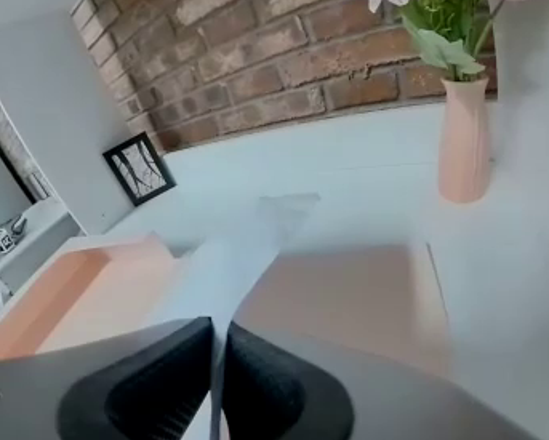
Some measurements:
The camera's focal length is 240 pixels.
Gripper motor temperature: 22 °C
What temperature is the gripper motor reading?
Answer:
The gripper motor is reading 22 °C.
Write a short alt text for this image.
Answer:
Robot gripper holding a filmy strip above a white tabletop with pink items.
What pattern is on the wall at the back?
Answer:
Reddish-brown bricks with pale mortar lines
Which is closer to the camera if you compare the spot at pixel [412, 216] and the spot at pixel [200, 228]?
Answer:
The spot at pixel [412, 216].
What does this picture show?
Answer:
A gripper holds a thin, whitish, see-through strip over a white surface with a pink tray, a flat pink item, a vase of flowers and a small black frame, in front of a brick wall.
